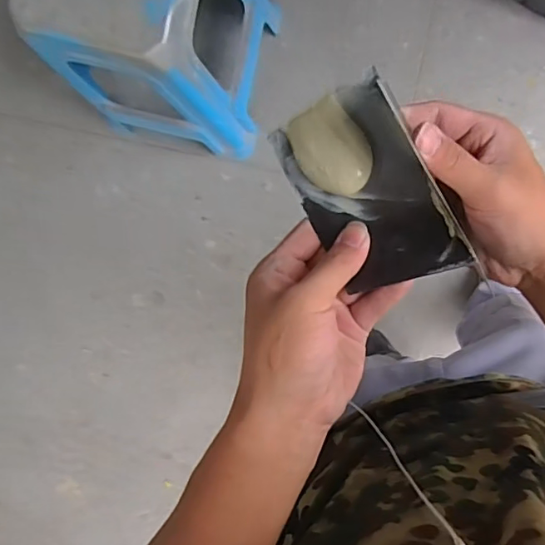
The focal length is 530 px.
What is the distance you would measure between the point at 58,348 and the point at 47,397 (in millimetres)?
150

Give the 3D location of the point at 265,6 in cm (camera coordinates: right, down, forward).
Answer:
(-0.5, -58.5, 127.3)

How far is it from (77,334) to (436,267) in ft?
4.30

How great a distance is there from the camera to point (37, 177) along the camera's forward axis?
1452 millimetres

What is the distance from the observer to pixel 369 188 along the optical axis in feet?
1.02

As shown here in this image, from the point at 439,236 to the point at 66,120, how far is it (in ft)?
4.34

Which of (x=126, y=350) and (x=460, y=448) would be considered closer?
(x=460, y=448)

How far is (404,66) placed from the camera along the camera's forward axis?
4.587ft

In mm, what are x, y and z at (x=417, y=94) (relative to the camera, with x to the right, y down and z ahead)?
(379, -452, 1395)

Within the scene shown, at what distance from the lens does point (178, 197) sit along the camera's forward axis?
137.4 centimetres

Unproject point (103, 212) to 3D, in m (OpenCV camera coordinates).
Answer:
(-0.415, -0.142, 1.430)

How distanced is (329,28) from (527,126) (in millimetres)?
529

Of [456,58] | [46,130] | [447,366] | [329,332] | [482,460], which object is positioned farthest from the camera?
[46,130]

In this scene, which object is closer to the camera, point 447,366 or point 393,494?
point 393,494

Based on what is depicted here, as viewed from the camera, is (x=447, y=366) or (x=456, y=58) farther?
(x=456, y=58)

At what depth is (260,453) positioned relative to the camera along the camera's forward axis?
28.2 centimetres

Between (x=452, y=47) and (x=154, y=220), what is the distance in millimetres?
840

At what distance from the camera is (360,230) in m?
0.31

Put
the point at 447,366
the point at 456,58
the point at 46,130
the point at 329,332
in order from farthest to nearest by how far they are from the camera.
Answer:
the point at 46,130, the point at 456,58, the point at 447,366, the point at 329,332

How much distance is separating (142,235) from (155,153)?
203mm

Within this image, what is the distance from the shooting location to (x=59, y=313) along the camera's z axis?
1461mm

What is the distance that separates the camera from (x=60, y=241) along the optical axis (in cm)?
144.8

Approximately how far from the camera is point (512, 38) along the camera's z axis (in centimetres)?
122.8
